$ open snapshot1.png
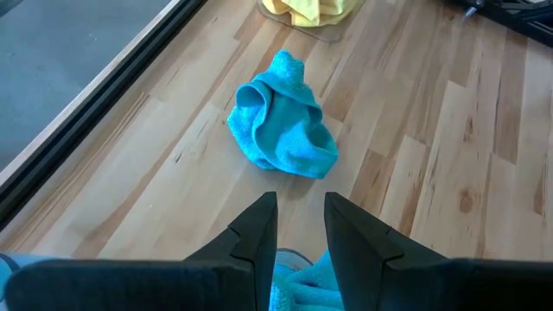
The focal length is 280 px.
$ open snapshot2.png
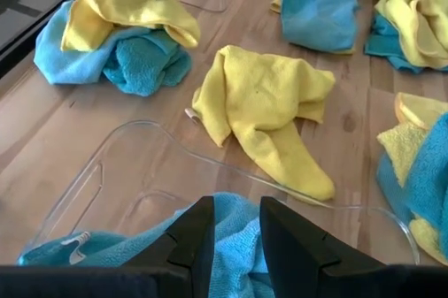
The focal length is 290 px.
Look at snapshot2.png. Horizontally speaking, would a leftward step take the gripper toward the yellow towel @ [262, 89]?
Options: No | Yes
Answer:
No
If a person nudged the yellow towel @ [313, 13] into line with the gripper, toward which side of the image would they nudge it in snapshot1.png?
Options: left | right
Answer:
left
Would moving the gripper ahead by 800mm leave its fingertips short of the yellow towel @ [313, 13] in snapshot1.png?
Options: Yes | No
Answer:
No
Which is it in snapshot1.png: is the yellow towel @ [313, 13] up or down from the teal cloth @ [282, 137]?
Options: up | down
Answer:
up
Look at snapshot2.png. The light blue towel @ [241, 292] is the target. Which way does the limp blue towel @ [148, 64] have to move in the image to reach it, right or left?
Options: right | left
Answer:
right
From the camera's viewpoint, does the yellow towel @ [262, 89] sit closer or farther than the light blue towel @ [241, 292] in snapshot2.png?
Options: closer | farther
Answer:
farther
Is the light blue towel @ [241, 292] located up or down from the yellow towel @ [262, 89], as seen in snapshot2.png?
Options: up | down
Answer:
down
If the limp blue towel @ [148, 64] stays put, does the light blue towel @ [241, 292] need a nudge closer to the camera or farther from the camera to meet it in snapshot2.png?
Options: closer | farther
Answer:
farther
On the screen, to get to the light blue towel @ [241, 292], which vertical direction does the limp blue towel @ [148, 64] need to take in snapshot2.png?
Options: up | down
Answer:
down
